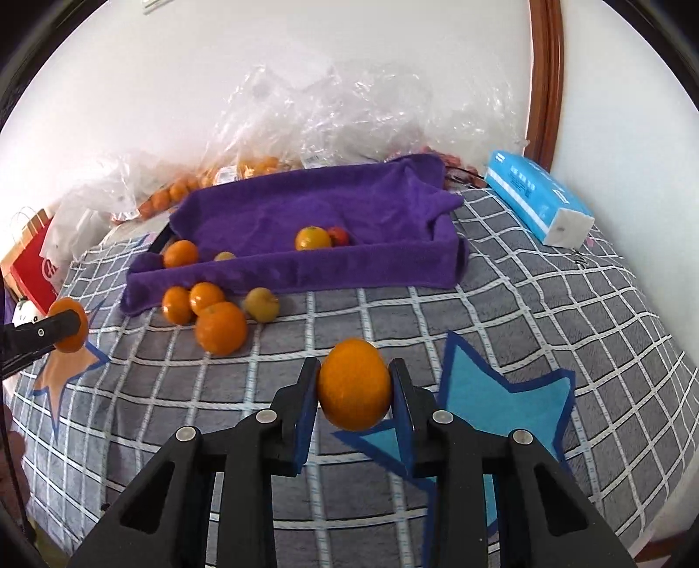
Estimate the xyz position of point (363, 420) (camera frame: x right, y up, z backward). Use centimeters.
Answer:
(0.3, -4.8, -9.8)

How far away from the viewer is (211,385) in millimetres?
165

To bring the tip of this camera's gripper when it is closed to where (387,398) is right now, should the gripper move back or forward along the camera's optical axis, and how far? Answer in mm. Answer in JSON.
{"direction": "back", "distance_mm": 27}

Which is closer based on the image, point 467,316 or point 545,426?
point 545,426

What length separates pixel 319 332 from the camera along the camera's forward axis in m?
0.196

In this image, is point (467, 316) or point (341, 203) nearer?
point (467, 316)

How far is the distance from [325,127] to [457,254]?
11.39 inches

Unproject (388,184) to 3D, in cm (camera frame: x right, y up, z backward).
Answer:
(4.5, 15.3, -33.8)

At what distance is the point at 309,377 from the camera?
3.98 inches

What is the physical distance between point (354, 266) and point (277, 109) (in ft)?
1.184

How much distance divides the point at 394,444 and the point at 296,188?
0.337 meters

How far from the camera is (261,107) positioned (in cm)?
35.5

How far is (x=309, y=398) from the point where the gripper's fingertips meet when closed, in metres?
0.043

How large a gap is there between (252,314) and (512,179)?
34.0 cm

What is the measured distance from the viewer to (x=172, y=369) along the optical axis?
17.3cm

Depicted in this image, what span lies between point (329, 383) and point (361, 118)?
14.49 inches

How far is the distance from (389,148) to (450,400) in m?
0.360

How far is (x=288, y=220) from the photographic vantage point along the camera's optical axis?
0.305 meters

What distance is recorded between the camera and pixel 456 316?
0.652 feet

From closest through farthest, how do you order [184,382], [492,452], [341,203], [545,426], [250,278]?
[492,452] → [545,426] → [184,382] → [250,278] → [341,203]

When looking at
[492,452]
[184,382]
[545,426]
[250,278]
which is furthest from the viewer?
[250,278]

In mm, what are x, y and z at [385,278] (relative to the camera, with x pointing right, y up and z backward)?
(25, 16, -219)

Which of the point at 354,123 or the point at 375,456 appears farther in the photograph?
the point at 354,123

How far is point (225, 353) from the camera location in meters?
0.176

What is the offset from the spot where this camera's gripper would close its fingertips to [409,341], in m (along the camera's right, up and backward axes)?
(0.037, 0.006, -0.056)

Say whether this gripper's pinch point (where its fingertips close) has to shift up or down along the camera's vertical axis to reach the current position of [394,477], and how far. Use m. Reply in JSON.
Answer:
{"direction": "down", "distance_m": 0.058}

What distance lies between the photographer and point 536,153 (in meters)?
0.444
